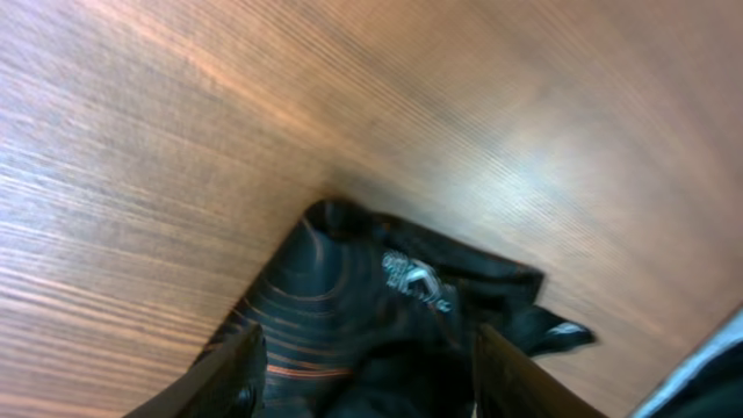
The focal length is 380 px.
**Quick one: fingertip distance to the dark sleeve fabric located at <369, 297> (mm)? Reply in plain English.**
Straight-line range from the fingertips to the dark sleeve fabric located at <369, 297>: 152 mm.

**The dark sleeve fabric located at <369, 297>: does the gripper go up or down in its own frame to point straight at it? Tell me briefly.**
You'd move down.

